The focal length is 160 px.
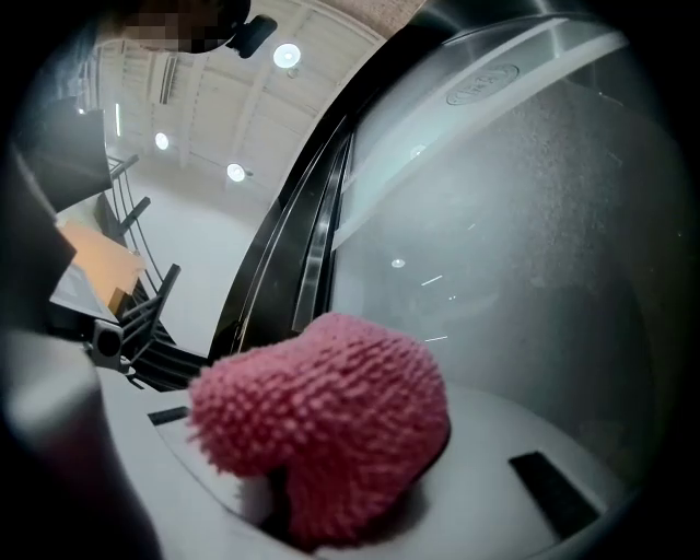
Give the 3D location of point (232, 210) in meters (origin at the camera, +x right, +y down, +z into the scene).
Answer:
(-2.857, -1.668, 3.216)

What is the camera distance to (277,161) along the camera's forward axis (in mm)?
3082

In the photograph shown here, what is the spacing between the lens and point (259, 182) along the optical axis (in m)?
3.47

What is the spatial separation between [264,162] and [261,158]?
114mm

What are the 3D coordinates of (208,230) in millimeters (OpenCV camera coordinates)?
(-2988, -1047, 2677)

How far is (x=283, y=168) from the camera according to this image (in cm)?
324.0

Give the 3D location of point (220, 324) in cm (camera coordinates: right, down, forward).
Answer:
(-81.3, 26.6, 83.3)

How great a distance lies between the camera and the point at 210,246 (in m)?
2.63

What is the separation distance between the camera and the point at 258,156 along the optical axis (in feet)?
9.61

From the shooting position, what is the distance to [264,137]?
2.59 m

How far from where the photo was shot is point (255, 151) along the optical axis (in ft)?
9.22

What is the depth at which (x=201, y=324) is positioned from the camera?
2136 mm

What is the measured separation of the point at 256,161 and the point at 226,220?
60.54 inches

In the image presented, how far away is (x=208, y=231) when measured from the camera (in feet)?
8.78
